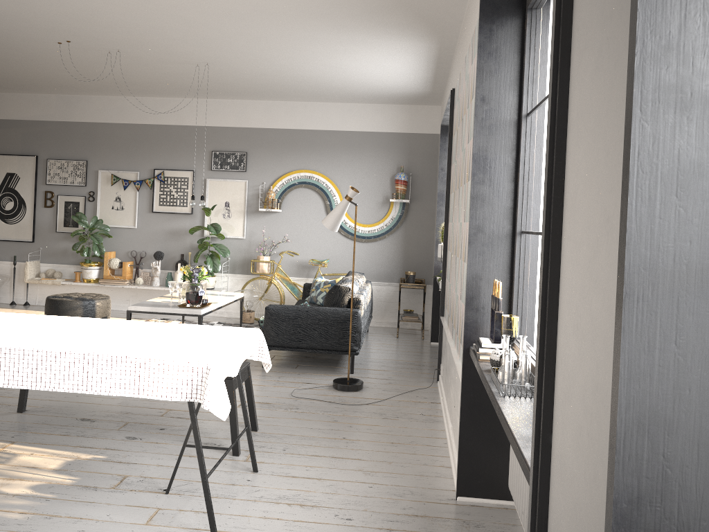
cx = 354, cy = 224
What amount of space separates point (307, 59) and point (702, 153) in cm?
557

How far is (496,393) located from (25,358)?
2021mm

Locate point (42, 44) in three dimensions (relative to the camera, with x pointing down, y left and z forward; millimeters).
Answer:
(-1767, 3073, 6036)

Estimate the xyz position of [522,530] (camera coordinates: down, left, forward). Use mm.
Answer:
(1434, -785, 2865)

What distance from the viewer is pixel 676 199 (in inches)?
33.4

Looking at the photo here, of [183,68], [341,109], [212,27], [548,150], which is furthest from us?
[341,109]

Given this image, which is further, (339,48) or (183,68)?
(183,68)

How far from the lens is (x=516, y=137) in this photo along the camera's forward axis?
10.3 feet

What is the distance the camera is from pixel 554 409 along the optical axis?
4.46ft

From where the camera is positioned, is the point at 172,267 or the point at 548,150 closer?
the point at 548,150

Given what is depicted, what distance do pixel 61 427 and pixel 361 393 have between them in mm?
2212

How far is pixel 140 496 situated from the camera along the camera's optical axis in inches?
120

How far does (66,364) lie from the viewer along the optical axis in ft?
8.80

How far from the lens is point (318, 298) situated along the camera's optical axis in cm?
707

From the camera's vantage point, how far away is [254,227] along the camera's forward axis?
27.7 ft

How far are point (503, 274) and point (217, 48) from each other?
396 cm

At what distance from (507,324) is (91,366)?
1.79 metres

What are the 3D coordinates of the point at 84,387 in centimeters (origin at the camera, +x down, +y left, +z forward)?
(71, 118, 268)

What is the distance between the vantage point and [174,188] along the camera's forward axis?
8515mm

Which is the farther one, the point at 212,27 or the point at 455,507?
the point at 212,27

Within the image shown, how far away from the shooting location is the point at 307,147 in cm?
836

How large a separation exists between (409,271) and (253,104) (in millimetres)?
3141

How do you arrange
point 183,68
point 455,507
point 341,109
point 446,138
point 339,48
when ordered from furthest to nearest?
point 341,109 > point 446,138 > point 183,68 > point 339,48 > point 455,507
